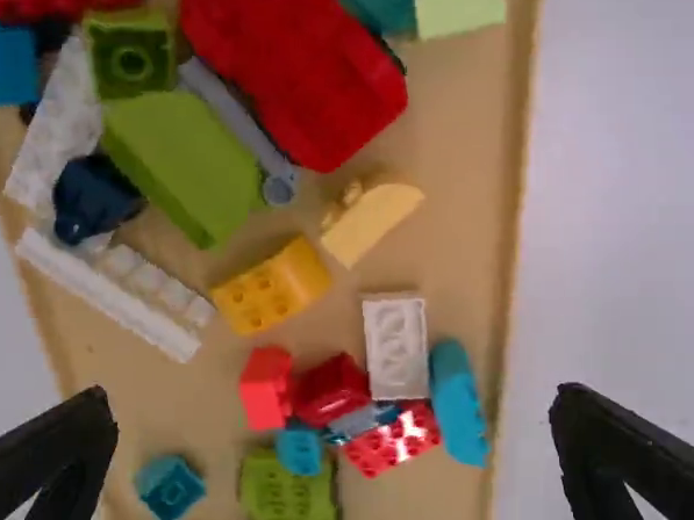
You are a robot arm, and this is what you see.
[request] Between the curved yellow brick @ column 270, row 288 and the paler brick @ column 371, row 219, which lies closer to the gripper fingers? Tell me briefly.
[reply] The nearer one: the paler brick.
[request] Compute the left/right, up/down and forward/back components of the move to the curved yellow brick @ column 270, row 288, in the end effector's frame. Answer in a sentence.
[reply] It's 3.2 cm to the left, 4.7 cm down and 12.6 cm forward.
